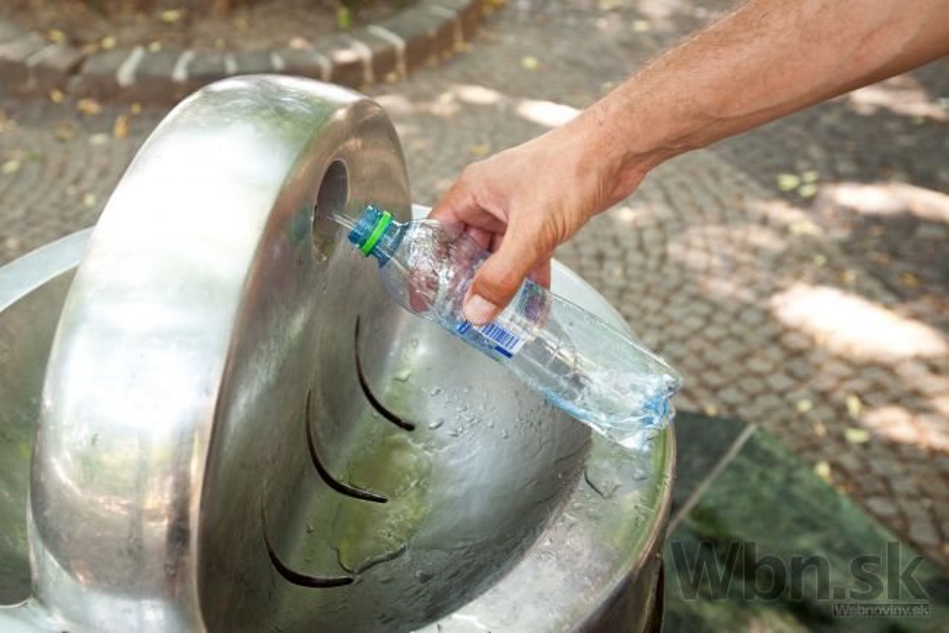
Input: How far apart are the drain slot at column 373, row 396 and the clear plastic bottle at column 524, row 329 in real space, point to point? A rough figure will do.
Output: About 10 centimeters.
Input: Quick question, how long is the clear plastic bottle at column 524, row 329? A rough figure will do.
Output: About 23 centimeters.
